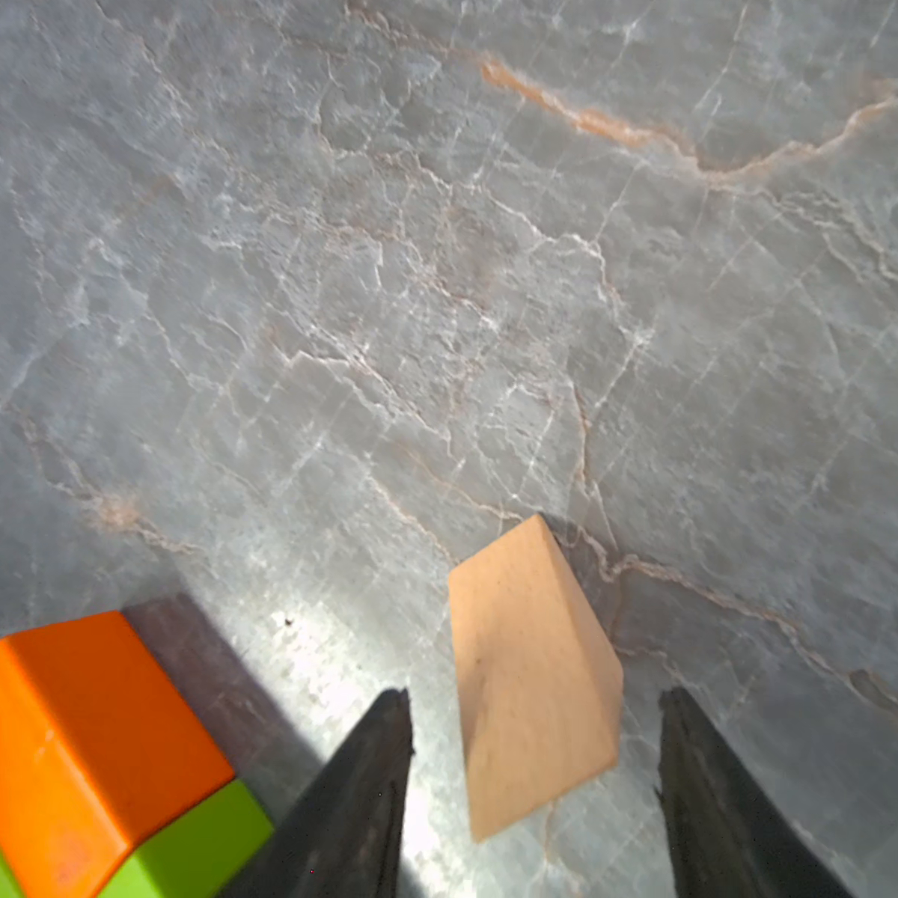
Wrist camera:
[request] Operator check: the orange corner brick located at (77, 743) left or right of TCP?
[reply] Left for the orange corner brick located at (77, 743).
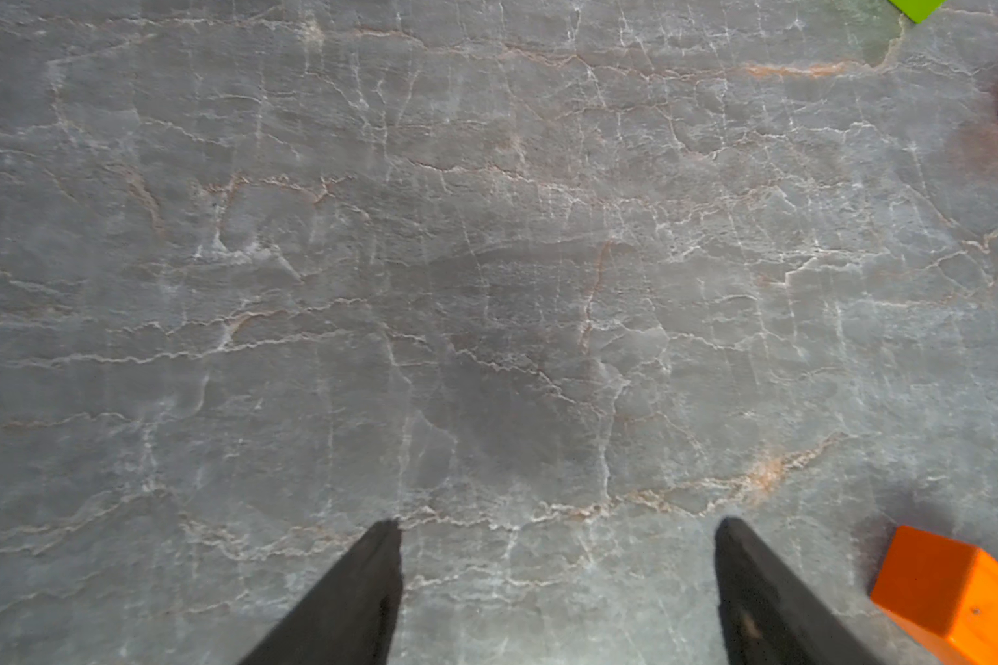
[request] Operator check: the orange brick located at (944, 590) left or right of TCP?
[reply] Right for the orange brick located at (944, 590).
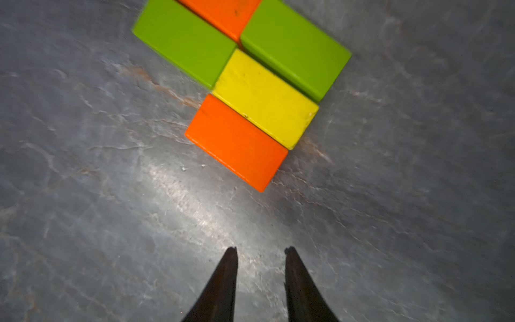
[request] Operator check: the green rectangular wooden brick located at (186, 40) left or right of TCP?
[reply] Left for the green rectangular wooden brick located at (186, 40).
